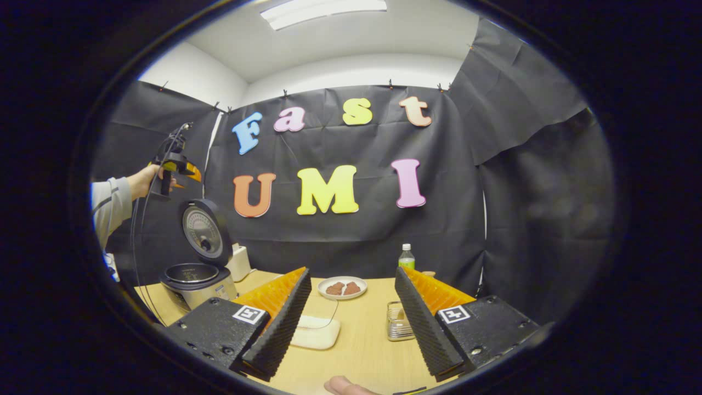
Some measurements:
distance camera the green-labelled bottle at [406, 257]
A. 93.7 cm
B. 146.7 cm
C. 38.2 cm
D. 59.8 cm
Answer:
D
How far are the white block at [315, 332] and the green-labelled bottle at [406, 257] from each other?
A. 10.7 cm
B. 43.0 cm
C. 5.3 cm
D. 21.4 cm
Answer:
B
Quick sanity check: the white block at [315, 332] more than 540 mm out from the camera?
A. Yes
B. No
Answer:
B
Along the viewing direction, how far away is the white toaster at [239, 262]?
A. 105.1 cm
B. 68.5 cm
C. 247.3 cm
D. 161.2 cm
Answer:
B
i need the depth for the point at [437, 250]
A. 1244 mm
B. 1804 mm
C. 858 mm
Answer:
C
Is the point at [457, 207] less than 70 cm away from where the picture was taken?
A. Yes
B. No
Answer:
B
